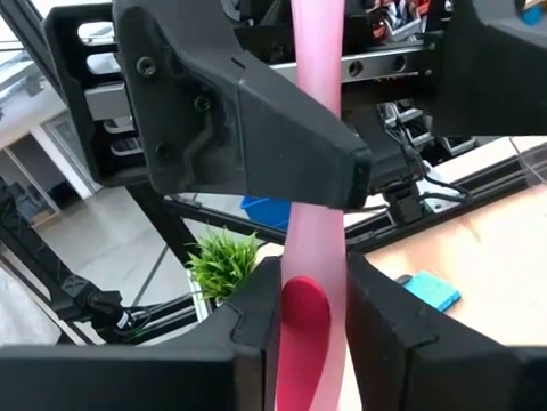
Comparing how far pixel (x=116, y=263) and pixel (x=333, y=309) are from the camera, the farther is pixel (x=116, y=263).
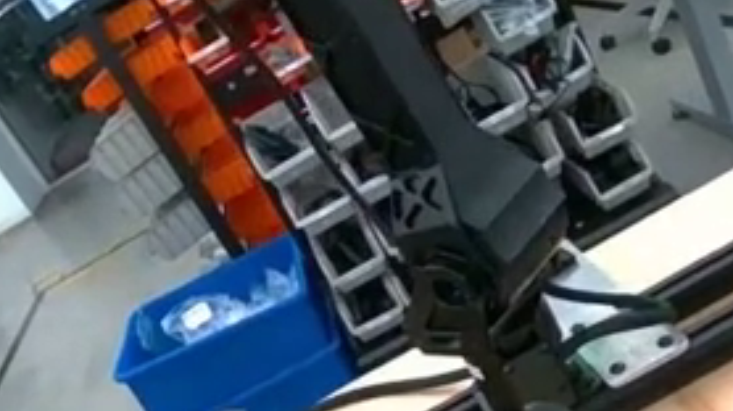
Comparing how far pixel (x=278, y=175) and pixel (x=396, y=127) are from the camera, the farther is pixel (x=278, y=175).
